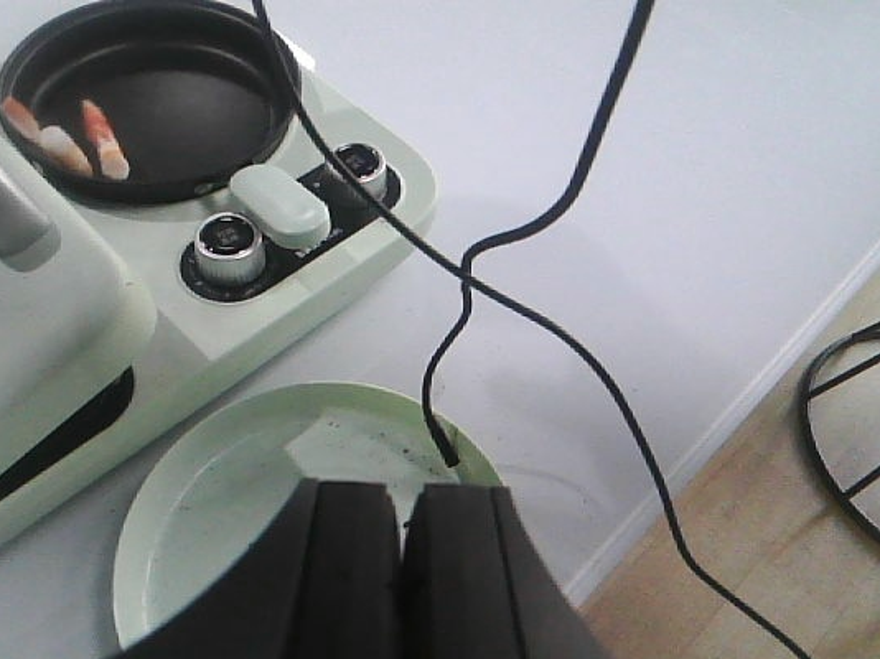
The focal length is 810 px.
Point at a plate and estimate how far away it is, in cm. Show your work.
Position in the image: (228, 476)
Edges: (117, 552), (421, 420)
Apparent span = sqrt((421 - 117)^2 + (552 - 420)^2) = 331 px
True span: about 15.8 cm
Distance from the camera = focal length * true span / apparent span = 810 * 15.8 / 331 = 38.7 cm
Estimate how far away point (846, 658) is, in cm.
114.9
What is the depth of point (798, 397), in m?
1.386
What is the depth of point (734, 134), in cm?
58.7
